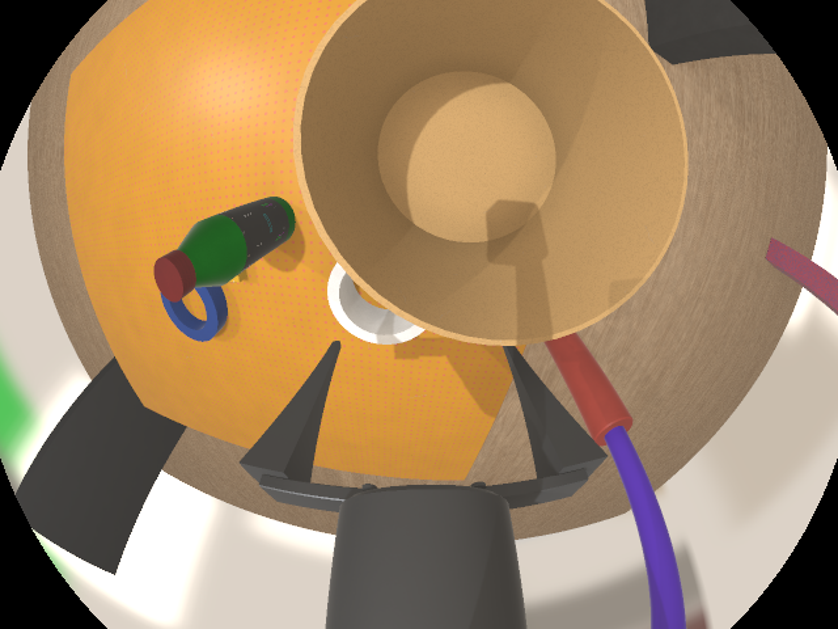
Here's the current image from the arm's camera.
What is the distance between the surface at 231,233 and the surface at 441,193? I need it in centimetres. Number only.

17.2

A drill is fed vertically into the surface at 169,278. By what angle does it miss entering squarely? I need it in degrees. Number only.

0

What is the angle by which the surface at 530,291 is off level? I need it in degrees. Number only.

90

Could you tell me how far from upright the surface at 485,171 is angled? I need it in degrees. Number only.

90

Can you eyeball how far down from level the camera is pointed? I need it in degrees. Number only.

59

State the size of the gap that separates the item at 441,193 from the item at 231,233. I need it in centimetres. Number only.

8.8

